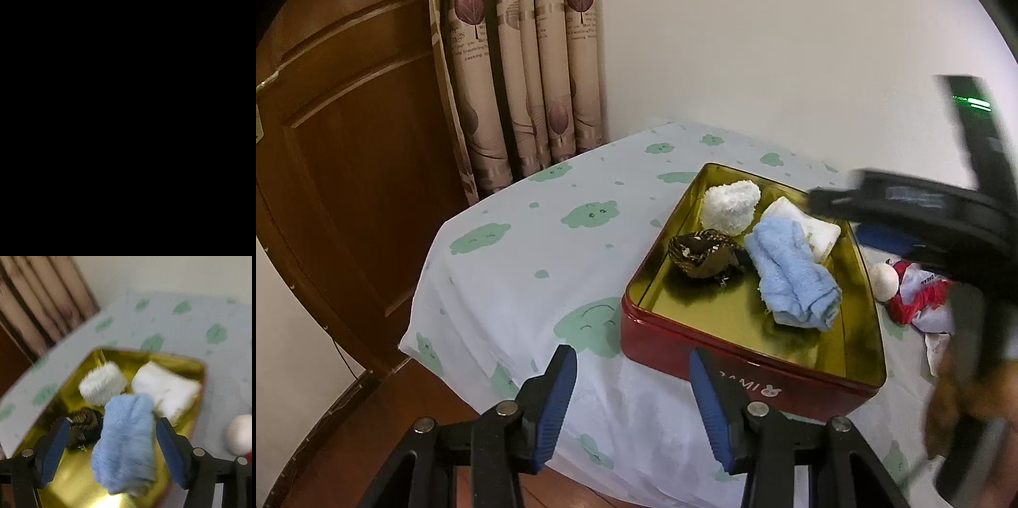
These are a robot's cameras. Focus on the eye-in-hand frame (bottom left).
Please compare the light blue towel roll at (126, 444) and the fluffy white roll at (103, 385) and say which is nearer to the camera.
Should be the light blue towel roll.

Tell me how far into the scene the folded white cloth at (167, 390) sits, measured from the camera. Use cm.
It's roughly 18.3 centimetres from the lens.

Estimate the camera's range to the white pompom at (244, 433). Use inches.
Maybe 4.9 inches.

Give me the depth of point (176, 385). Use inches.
Close to 7.1 inches.

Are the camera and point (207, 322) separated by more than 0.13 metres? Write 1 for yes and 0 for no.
1

